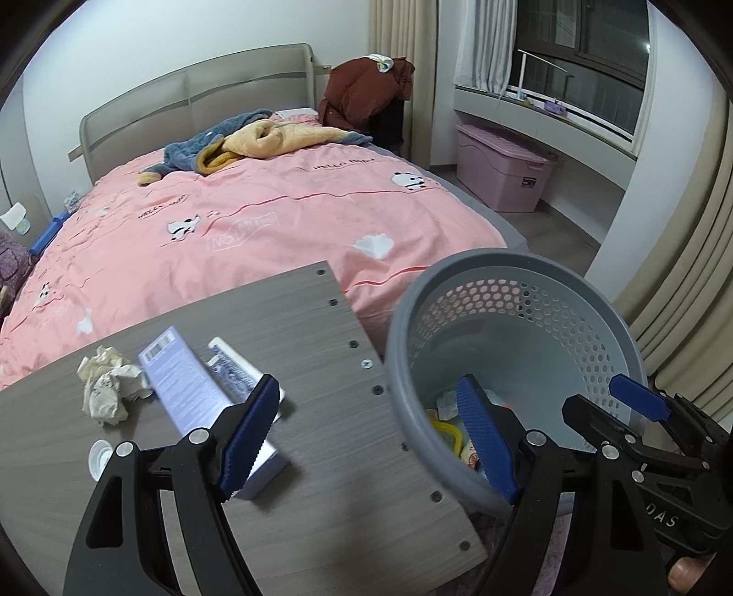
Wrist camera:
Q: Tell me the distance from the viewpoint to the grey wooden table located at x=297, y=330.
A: 24.3 centimeters
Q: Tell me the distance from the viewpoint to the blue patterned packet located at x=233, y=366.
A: 20.0 centimeters
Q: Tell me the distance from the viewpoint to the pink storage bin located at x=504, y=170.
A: 140.2 centimeters
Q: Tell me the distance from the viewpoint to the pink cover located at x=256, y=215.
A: 46.1 centimeters
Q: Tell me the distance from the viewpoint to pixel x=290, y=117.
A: 133.3 centimeters
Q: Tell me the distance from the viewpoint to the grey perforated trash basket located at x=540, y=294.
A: 29.2 centimeters
